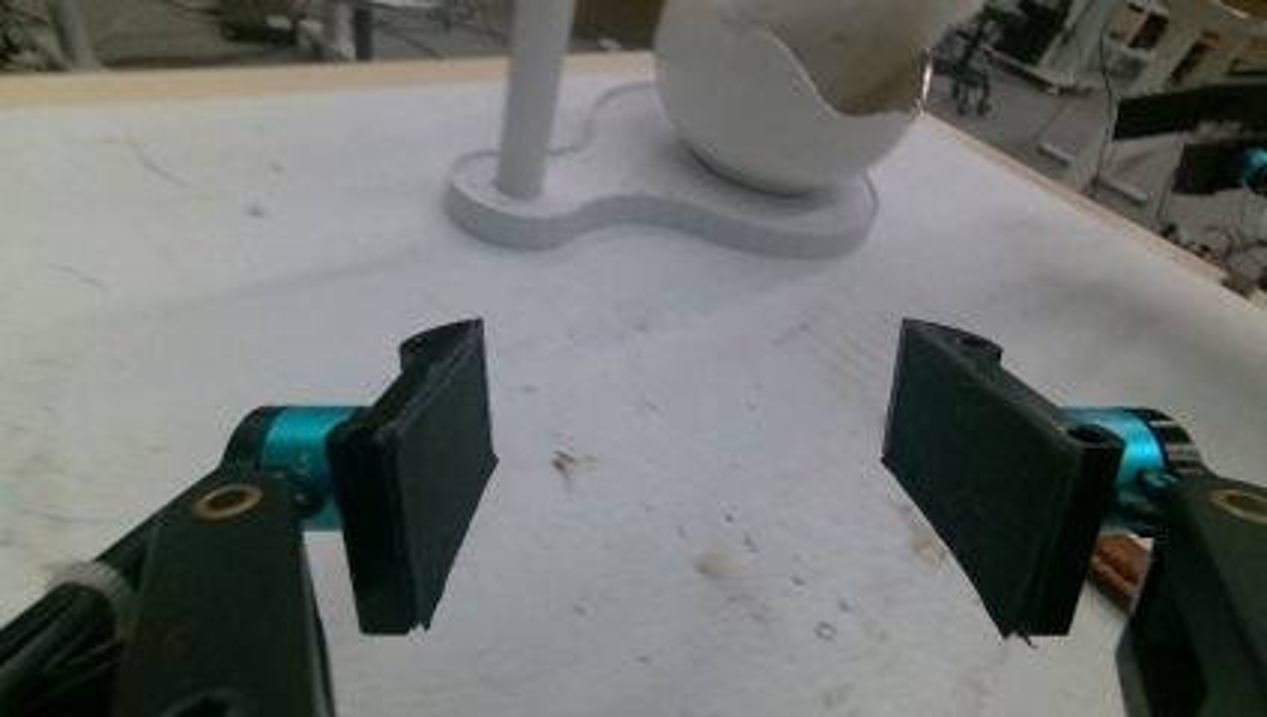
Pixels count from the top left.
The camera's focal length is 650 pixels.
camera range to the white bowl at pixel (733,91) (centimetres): 28.4
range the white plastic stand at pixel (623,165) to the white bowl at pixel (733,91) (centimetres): 6.3
